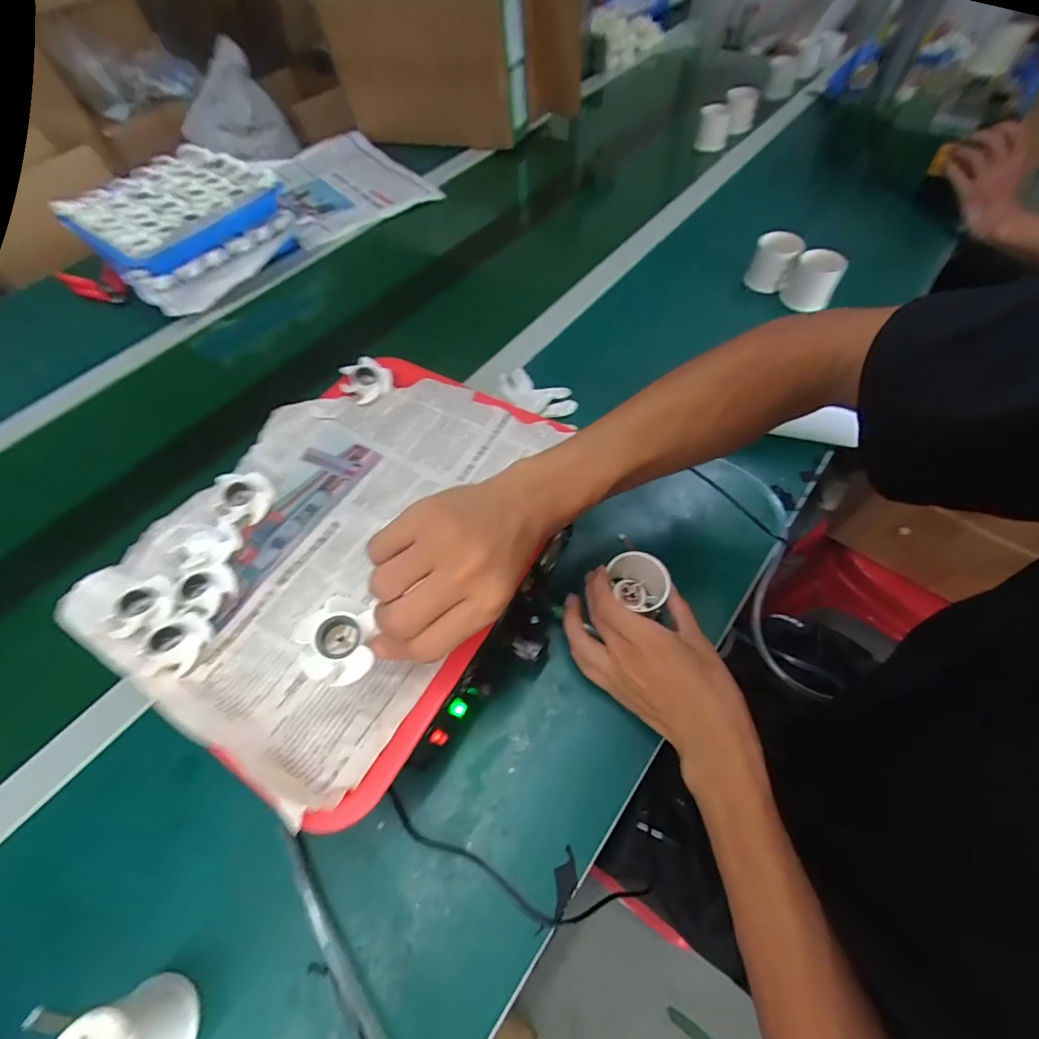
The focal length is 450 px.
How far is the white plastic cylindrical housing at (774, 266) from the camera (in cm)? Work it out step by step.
Edge pixels: (791, 232), (752, 291)
Real size ≈ 9.6 cm
Apparent size = √((791 - 752)² + (291 - 232)²) = 71 px
Distance = focal length · real size / apparent size = 450 · 9.6 / 71 = 60.8 cm
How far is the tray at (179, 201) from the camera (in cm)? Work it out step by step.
Edge pixels: (90, 249), (268, 169)
Real size ≈ 31.1 cm
Apparent size = √((268 - 90)² + (249 - 169)²) = 195 px
Distance = focal length · real size / apparent size = 450 · 31.1 / 195 = 71.8 cm
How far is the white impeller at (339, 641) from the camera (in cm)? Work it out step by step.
Edge pixels: (338, 595), (337, 687)
Real size ≈ 4.9 cm
Apparent size = √((338 - 337)² + (687 - 595)²) = 92 px
Distance = focal length · real size / apparent size = 450 · 4.9 / 92 = 24.0 cm
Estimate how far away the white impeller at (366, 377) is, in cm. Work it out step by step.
Edge pixels: (342, 393), (388, 369)
Real size ≈ 5.0 cm
Apparent size = √((388 - 342)² + (393 - 369)²) = 52 px
Distance = focal length · real size / apparent size = 450 · 5.0 / 52 = 43.3 cm
